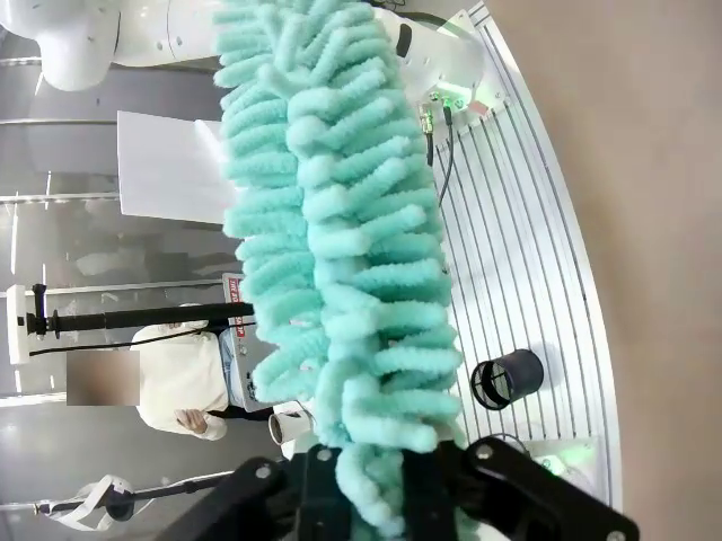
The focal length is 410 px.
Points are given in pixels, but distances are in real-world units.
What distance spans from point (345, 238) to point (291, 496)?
0.229 feet

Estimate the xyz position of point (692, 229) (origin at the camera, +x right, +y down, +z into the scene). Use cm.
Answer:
(34.0, -5.1, 31.7)

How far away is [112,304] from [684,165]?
267.5 cm

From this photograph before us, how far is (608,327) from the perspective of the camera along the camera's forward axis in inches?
15.93

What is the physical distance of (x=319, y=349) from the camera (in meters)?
0.12

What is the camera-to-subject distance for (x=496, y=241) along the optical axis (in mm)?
692

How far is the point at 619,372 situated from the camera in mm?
392

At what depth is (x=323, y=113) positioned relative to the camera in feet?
0.37

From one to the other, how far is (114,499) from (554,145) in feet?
4.23

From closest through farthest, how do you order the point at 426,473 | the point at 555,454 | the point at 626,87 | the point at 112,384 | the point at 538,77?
the point at 426,473 → the point at 626,87 → the point at 538,77 → the point at 555,454 → the point at 112,384

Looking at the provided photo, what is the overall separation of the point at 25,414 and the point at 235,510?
2600 millimetres

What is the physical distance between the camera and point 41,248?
78.97 inches

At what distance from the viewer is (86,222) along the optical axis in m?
2.20

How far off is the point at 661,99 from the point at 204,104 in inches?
125.53

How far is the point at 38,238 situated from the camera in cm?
200.6

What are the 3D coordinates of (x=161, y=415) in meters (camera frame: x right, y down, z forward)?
(-0.829, 0.567, 1.486)

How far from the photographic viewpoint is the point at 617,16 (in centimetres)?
34.0

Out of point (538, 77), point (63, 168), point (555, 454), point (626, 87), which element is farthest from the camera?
point (63, 168)

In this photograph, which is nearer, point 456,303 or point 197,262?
point 456,303

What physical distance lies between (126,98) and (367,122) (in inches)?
127.88

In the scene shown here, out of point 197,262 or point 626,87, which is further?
point 197,262

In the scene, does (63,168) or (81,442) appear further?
(63,168)

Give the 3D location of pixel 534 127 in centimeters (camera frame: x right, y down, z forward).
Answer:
(29.0, -25.4, 60.9)
